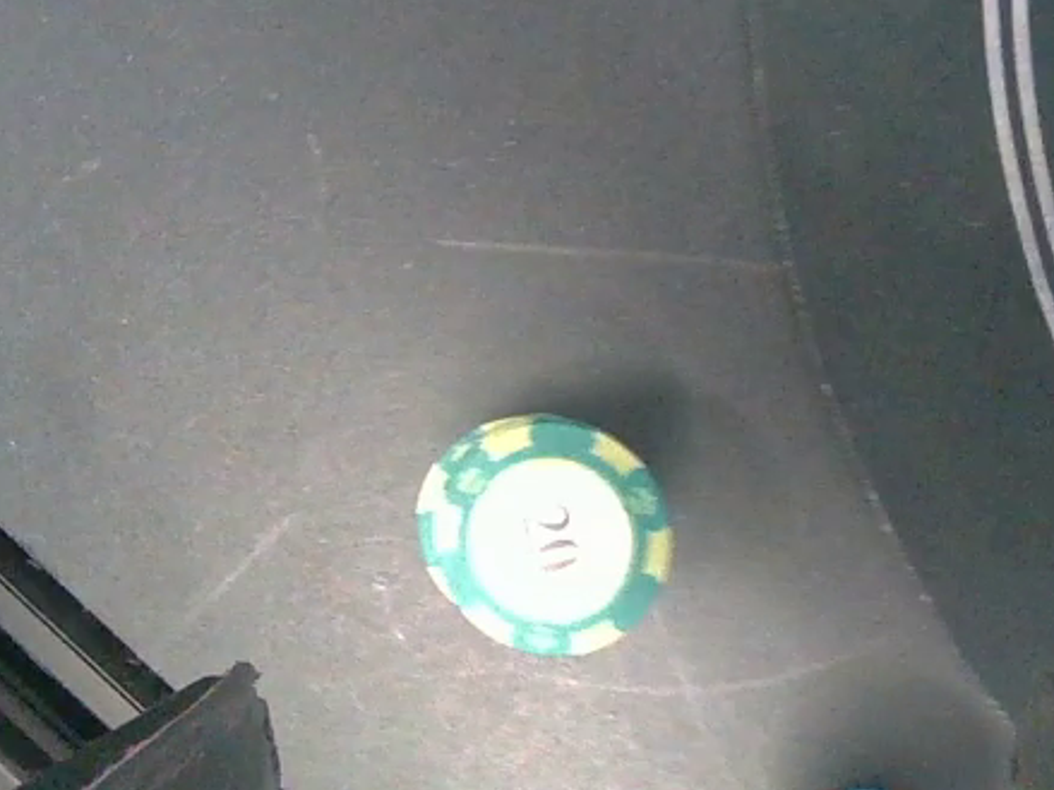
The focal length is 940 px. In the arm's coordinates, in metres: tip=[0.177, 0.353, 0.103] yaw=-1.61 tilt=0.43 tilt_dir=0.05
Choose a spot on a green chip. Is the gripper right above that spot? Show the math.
Green chip: pixel (541, 515)
Where the gripper would land: (659, 583)
Gap right in the picture ≈ -0.020 m
Gap up in the picture ≈ 0.011 m
Picture right, in the arm's axes = (cos(yaw), sin(yaw)) = (cos(-1.61), sin(-1.61)) = (-0.039, -0.999)
Picture up, in the arm's axes = (-sin(yaw), cos(yaw)) = (0.999, -0.039)
Move = gap right × picture right + gap up × picture up = -0.020 × (-0.039, -0.999) + 0.011 × (0.999, -0.039) = (0.012, 0.020) m
New position = tip + move = (0.177, 0.353) + (0.012, 0.020) = (0.189, 0.373) m
Length of the move = √(0.012² + 0.020²) = 0.023 m
Lined up (within 0.02 m)? 0.023 ≥ 0.02, so no
